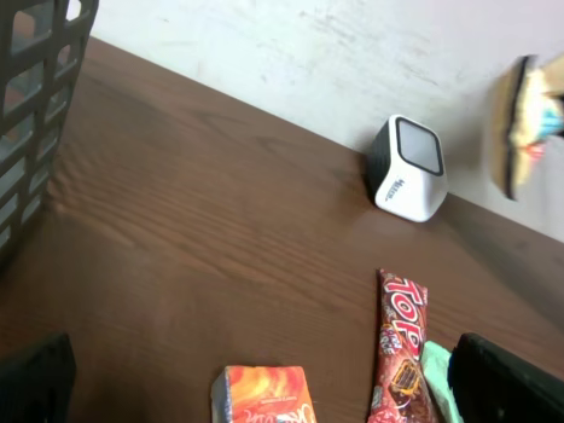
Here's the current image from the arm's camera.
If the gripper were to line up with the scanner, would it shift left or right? right
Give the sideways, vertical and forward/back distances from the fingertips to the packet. 0.250 m to the right, then 0.001 m up, then 0.284 m forward
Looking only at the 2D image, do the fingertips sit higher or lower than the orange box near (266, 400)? higher
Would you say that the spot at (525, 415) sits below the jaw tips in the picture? yes
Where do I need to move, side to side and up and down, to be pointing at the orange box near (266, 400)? 0.005 m to the right, then 0.116 m down
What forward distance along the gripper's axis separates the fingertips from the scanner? 0.380 m
